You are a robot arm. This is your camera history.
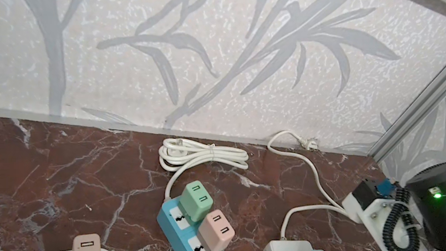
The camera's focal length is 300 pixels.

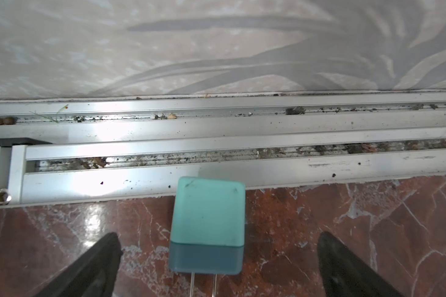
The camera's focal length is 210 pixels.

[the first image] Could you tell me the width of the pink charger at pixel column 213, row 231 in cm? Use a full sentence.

To grasp the pink charger at pixel column 213, row 231, the gripper must open about 4.7 cm.

